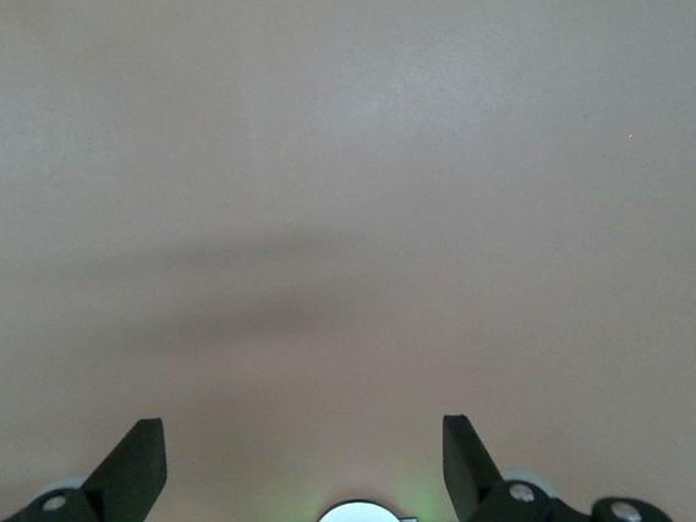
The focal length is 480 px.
From the camera, how far is the surface at (x=580, y=59) in mm? Roughly is fine. Tell me briefly.
Answer:
Roughly 597 mm from the viewpoint.
What distance is the surface at (x=229, y=180) from the camera at in mm? Roughly is fine. Tell me briefly.
Answer:
633 mm, roughly.
In this picture, how far from the camera is the surface at (x=575, y=29) in mm? Roughly is fine. Tell me briefly.
Answer:
Somewhere near 589 mm.
Depth estimate for the surface at (x=415, y=270), please. Give it in mm. Roughly is fine. Tell me briefly.
Answer:
That's 661 mm.
How far is the surface at (x=544, y=54) to the surface at (x=580, y=59) in mm? Roughly is fine. Tell me briefly.
Answer:
roughly 45 mm
how far away is the surface at (x=415, y=270) from the surface at (x=229, y=180)
Give it in mm. Roughly is fine. Tell me briefly.
Answer:
It comes to 282 mm.
If I'm looking through this camera, how far away is the surface at (x=544, y=54) in mm? Roughly is fine. Tell me briefly.
Answer:
Maybe 596 mm.
